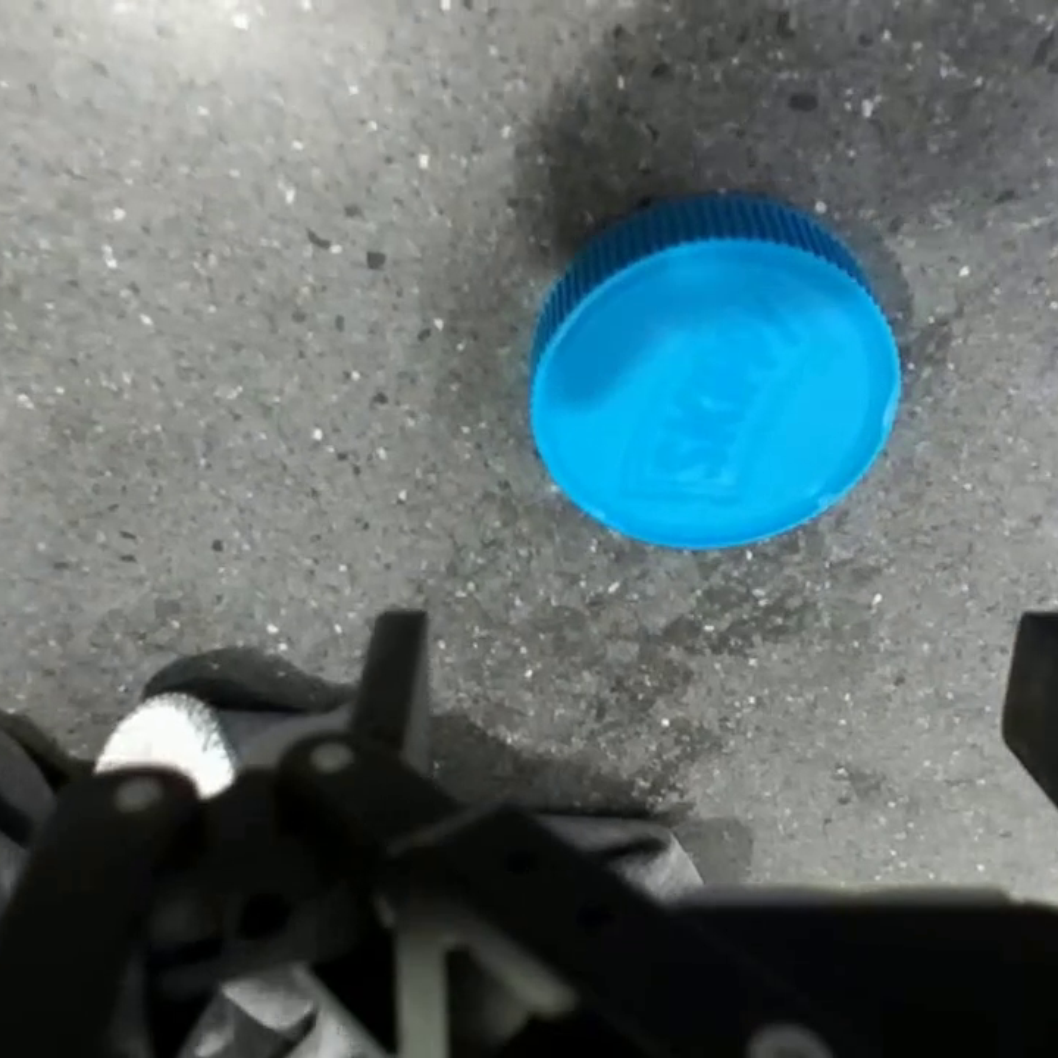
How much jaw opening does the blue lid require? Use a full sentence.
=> Measured across, the blue lid comes to 7.1 centimeters.
